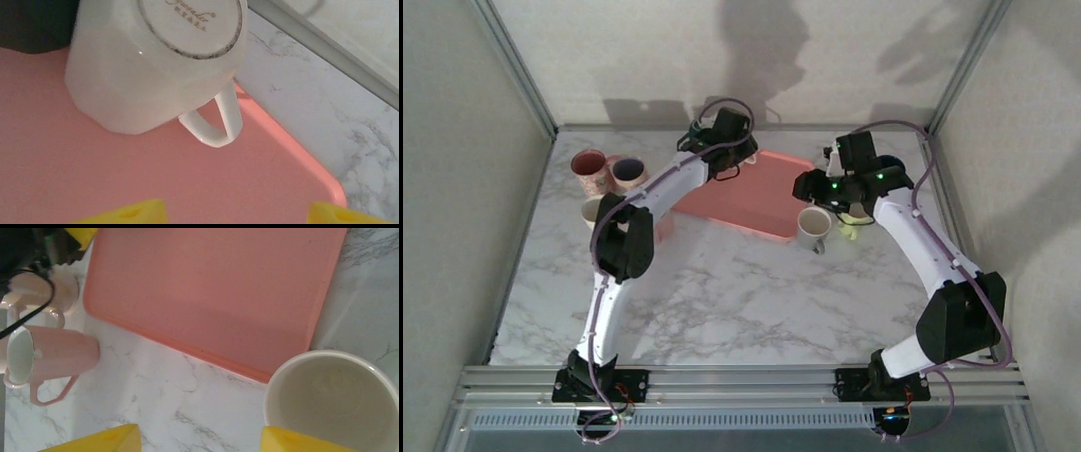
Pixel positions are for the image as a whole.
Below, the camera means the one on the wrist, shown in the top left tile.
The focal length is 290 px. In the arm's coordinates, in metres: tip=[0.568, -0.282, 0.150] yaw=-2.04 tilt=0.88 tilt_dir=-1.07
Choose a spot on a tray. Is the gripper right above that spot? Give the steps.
Tray: at (110, 172)
Going straight down, the gripper lands at: (133, 193)
Gap right in the picture ~ -0.016 m
Gap up in the picture ~ 0.014 m
Picture right, in the arm's axes = (cos(yaw), sin(yaw)) = (cos(-2.04), sin(-2.04)) = (-0.452, -0.892)
Picture up, in the arm's axes = (-sin(yaw), cos(yaw)) = (0.892, -0.452)
Move = gap right * picture right + gap up * picture up = -0.016 * (-0.452, -0.892) + 0.014 * (0.892, -0.452) = (0.020, 0.008) m
New position = tip + move = (0.568, -0.282) + (0.020, 0.008) = (0.588, -0.274) m
Length of the move = sqrt(0.020**2 + 0.008**2) = 0.022 m
Lined up (within 0.02 m)? 0.022 >= 0.02, so no
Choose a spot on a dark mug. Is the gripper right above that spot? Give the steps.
Dark mug: at (37, 1)
Going straight down, the gripper lands at: (133, 193)
Gap right in the picture ~ -0.065 m
Gap up in the picture ~ 0.089 m
Picture right, in the arm's axes = (cos(yaw), sin(yaw)) = (cos(-2.04), sin(-2.04)) = (-0.452, -0.892)
Picture up, in the arm's axes = (-sin(yaw), cos(yaw)) = (0.892, -0.452)
Move = gap right * picture right + gap up * picture up = -0.065 * (-0.452, -0.892) + 0.089 * (0.892, -0.452) = (0.109, 0.018) m
New position = tip + move = (0.568, -0.282) + (0.109, 0.018) = (0.677, -0.264) m
Length of the move = sqrt(0.109**2 + 0.018**2) = 0.110 m
Lined up (within 0.02 m)? 0.110 >= 0.02, so no
